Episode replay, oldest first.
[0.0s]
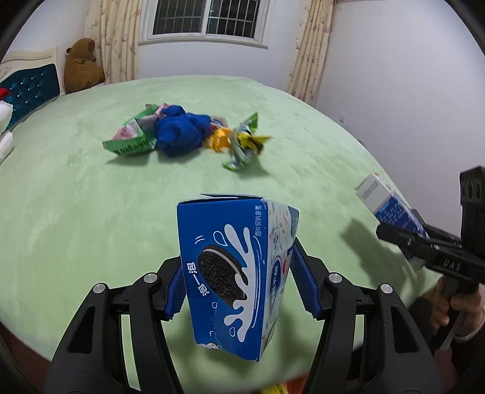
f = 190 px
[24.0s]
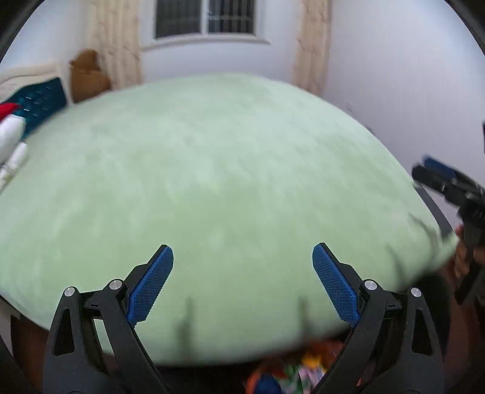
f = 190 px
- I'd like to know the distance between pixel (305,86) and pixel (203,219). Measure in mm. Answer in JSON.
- {"result_mm": 2418}
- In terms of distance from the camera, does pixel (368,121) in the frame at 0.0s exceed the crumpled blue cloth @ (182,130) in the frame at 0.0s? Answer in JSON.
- {"result": true}
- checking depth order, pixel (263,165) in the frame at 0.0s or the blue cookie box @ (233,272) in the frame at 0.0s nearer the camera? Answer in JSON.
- {"result": "blue cookie box @ (233,272) in the frame at 0.0s"}
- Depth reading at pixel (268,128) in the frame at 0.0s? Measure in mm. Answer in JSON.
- {"result_mm": 451}
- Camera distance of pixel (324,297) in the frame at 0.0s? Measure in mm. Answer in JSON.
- {"result_mm": 66}
